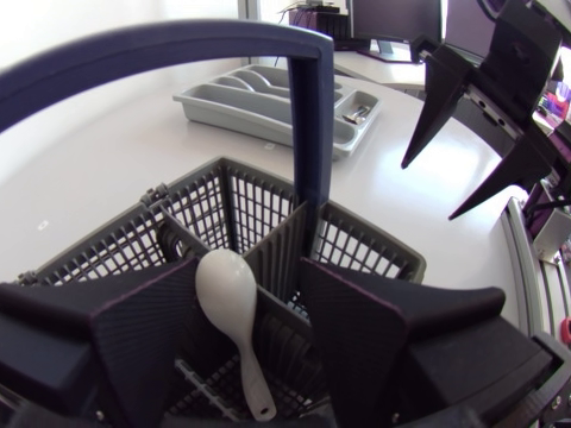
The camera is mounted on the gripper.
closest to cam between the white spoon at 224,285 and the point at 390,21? white spoon at 224,285
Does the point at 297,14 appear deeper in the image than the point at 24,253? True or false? true
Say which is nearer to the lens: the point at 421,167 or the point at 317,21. point at 421,167
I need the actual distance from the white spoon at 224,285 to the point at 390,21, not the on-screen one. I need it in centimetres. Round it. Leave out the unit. 132
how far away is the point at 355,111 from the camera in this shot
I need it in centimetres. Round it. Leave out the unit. 53
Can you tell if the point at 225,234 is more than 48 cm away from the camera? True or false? false
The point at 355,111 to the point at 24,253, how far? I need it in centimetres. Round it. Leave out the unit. 65
